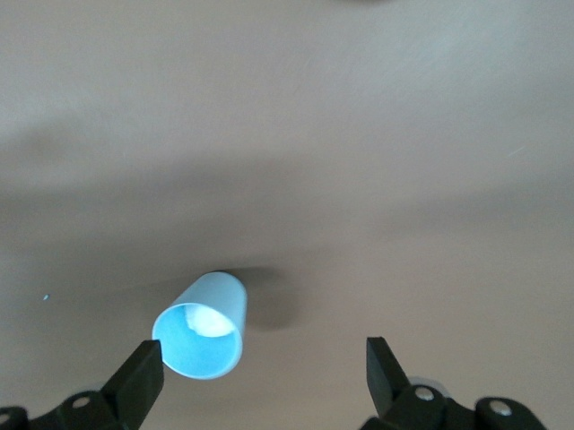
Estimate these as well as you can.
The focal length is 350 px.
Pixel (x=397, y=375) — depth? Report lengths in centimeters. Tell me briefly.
11.6cm, roughly.
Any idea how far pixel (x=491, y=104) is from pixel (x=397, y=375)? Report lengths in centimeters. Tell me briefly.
About 28.0cm.
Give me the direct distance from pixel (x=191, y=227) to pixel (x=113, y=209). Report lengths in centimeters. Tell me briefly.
Approximately 8.2cm.
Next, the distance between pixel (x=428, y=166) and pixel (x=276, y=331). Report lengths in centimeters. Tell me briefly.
Best guess: 23.4cm.
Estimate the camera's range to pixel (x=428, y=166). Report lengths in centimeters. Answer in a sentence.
It's about 32.2cm away.
